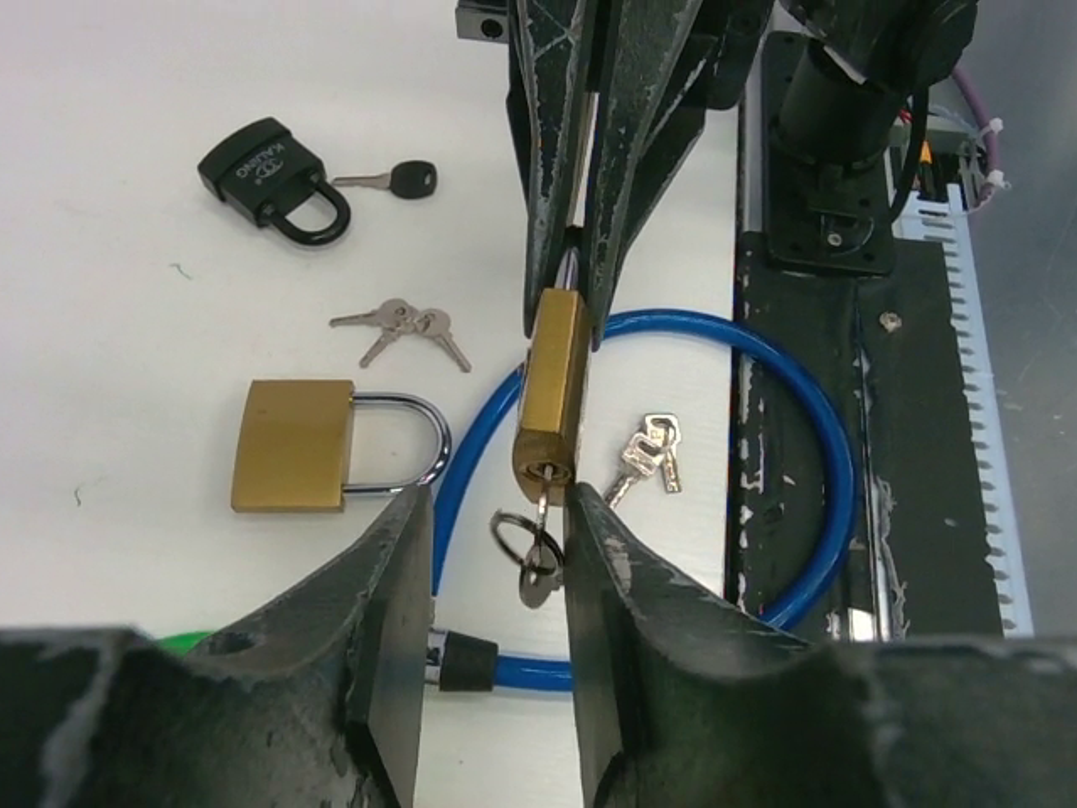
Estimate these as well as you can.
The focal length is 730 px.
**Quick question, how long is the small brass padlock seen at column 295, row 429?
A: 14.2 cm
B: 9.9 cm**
B

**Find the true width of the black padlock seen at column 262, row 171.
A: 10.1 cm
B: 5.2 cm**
B

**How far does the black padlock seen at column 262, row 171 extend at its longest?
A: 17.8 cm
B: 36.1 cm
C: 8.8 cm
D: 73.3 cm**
C

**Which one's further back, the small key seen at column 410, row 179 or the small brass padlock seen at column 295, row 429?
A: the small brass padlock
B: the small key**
B

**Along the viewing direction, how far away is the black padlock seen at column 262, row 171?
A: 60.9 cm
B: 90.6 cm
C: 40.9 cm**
C

